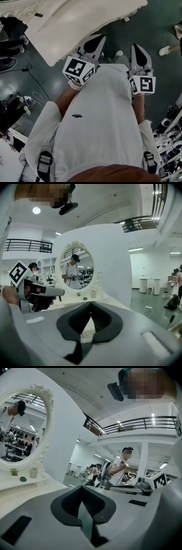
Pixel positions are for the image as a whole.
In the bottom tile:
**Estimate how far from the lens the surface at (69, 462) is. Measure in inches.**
120.0 inches

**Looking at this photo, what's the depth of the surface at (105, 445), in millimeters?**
3272 millimeters

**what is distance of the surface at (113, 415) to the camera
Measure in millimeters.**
3172 millimeters

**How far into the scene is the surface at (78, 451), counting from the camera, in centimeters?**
375.6 centimeters

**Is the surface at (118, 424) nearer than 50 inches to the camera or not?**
no

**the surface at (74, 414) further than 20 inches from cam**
yes

